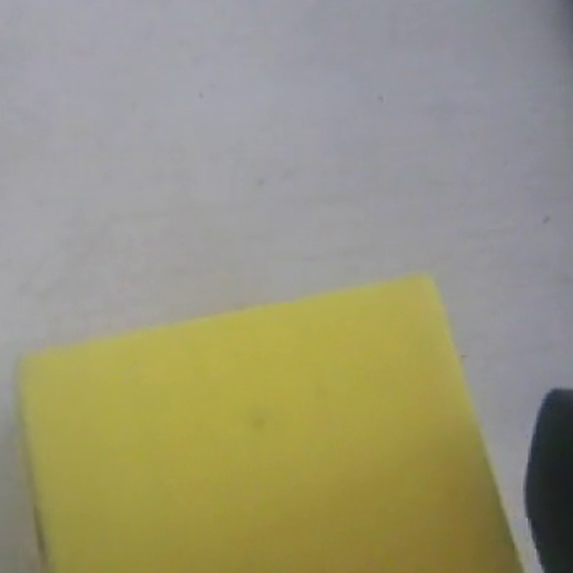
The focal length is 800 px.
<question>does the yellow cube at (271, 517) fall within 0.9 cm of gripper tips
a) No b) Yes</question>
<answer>a</answer>
